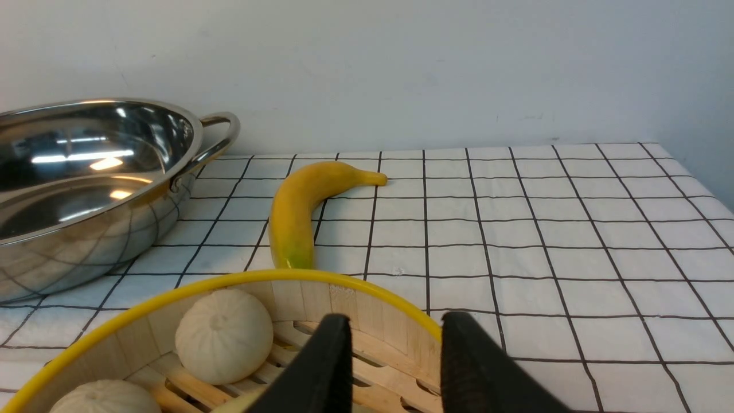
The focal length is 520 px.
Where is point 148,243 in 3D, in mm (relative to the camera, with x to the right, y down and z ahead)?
(-184, 22, 419)

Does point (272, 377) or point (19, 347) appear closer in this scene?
point (272, 377)

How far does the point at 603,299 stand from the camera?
1.199 feet

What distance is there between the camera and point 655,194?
0.48 meters

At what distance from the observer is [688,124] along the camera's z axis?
560 mm

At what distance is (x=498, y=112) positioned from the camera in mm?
560

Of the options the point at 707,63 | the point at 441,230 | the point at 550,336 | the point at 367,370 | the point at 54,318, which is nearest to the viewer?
the point at 367,370

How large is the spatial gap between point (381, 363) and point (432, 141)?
33.9cm

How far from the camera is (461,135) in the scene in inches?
22.73

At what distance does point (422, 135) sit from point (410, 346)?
0.34 metres

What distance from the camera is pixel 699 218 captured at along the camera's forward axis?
443mm

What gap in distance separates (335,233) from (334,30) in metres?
0.21

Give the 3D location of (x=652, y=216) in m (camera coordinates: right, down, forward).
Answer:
(0.236, 0.001, 0.449)

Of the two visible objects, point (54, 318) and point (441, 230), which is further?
point (441, 230)

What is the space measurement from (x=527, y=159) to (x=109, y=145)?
1.420ft

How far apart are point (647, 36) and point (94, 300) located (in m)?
0.54

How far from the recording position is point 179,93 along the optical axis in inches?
22.17

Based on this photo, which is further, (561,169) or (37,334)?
(561,169)

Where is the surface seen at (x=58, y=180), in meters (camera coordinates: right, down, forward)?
(-0.322, -0.036, 0.526)

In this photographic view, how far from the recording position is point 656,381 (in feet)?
1.01

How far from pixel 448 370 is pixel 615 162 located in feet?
1.63

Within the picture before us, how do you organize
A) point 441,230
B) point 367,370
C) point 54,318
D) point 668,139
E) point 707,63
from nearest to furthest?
point 367,370
point 54,318
point 441,230
point 707,63
point 668,139

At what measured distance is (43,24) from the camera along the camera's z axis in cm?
52.6
